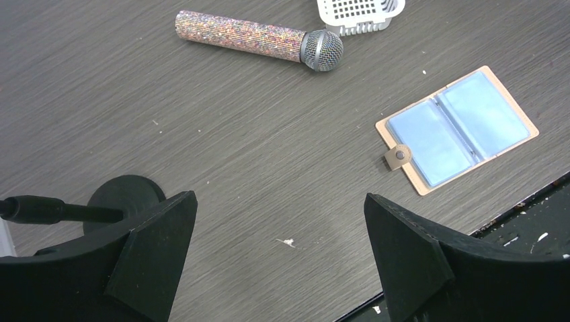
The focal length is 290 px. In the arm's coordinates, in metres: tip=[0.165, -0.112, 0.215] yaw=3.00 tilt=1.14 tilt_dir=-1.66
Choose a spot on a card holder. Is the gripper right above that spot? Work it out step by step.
Card holder: at (468, 123)
Spot straight below the gripper: (302, 221)
Error right in the image: about 0.197 m
Error up in the image: about 0.110 m
Image right, in the arm's axes = (cos(yaw), sin(yaw)) = (cos(3.00), sin(3.00)) = (-0.990, 0.141)
Image up, in the arm's axes = (-sin(yaw), cos(yaw)) = (-0.141, -0.990)
Move = error right * image right + error up * image up = 0.197 * (-0.990, 0.141) + 0.110 * (-0.141, -0.990) = (-0.211, -0.081) m
New position = tip + move = (0.165, -0.112) + (-0.211, -0.081) = (-0.046, -0.193) m
Distance to move = sqrt((-0.211)^2 + (-0.081)^2) = 0.226 m
Lined up (within 0.02 m)? 0.226 >= 0.02, so no
